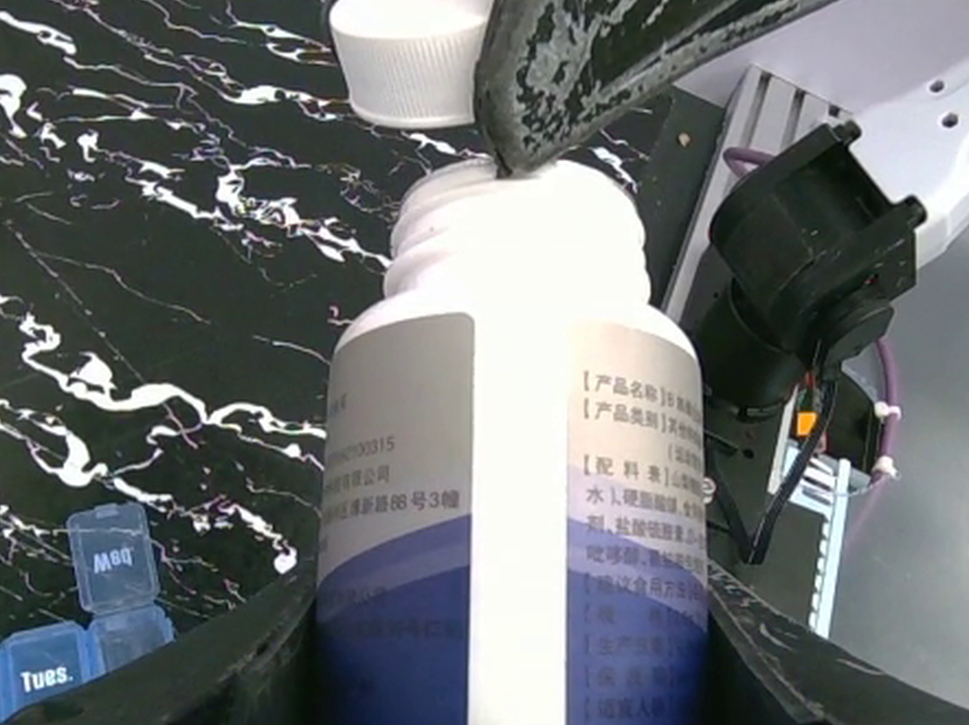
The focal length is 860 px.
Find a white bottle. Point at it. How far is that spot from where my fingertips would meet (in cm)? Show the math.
Where the fingertips would meet: pixel (510, 561), depth: about 14.9 cm
White bottle: pixel (510, 704), depth: about 8.4 cm
Ahead = object depth - fingertip depth = 8.4 - 14.9 = -6.5 cm
Right of the fingertips: about 0.1 cm
Down from the fingertips: about 0.6 cm
Straight-line distance = sqrt(ahead^2 + right^2 + down^2) = sqrt((-6.5)^2 + 0.1^2 + 0.6^2) = 6.5 cm
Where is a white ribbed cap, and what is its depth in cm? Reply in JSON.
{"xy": [409, 29], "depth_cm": 10.2}
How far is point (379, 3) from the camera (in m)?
0.11
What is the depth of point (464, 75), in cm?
10.3
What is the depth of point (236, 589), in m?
0.36
